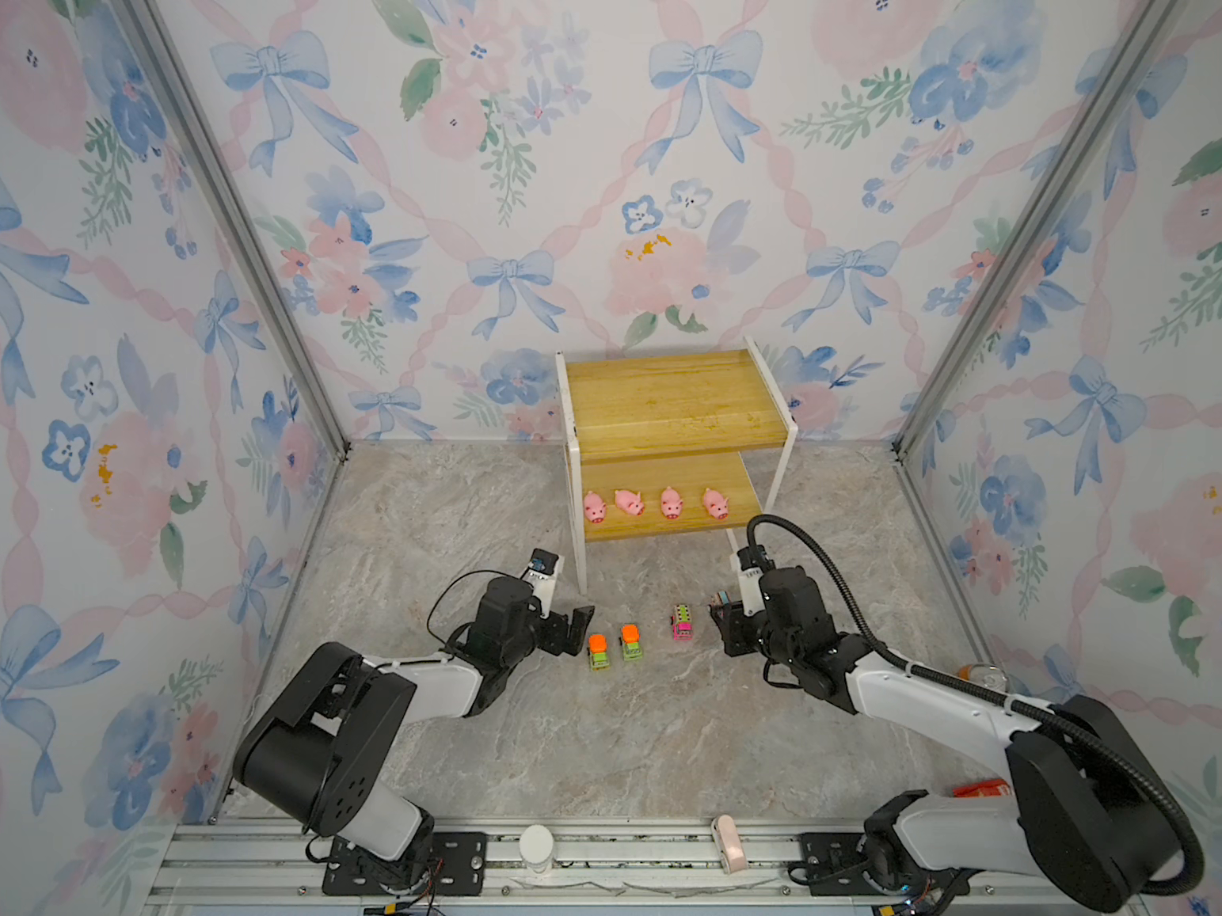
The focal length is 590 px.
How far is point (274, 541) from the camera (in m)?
0.992
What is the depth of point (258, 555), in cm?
97.7
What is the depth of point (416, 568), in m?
1.043
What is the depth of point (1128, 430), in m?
0.751
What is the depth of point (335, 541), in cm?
108.3
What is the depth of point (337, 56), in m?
0.751
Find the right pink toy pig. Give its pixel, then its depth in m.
(715, 503), 0.898 m
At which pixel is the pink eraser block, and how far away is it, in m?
(726, 826), 0.755 m
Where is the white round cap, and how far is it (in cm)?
(537, 843), 70.6 cm
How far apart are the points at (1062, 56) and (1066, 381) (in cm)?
40.9
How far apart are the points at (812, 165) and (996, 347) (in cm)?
44.9
